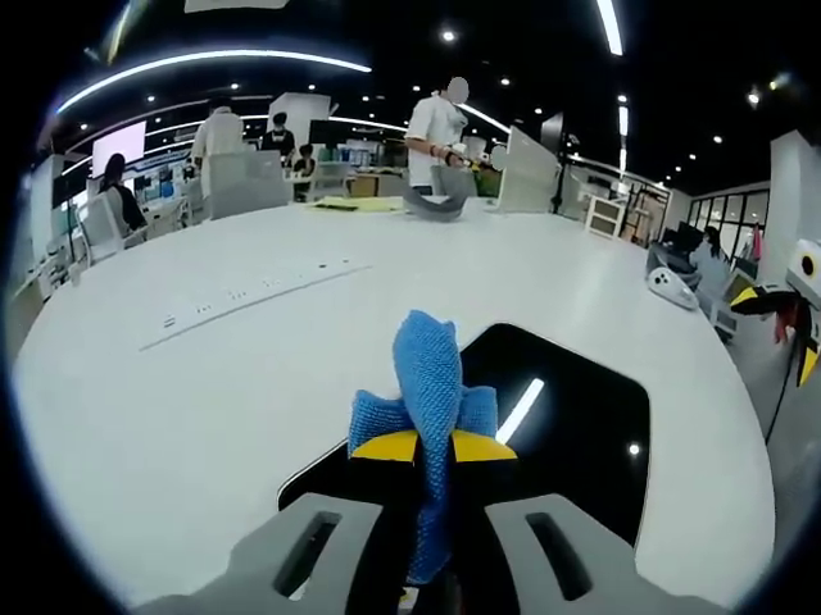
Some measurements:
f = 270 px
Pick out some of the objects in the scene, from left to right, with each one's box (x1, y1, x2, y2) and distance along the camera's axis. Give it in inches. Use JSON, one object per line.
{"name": "white power strip", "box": [139, 260, 371, 351], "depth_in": 8.6}
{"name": "white office chair", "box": [307, 161, 351, 202], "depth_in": 98.7}
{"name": "black monitor", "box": [308, 120, 359, 146], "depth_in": 115.4}
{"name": "yellow paper", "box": [309, 197, 403, 213], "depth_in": 30.0}
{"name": "gray curved object", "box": [403, 167, 476, 222], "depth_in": 52.7}

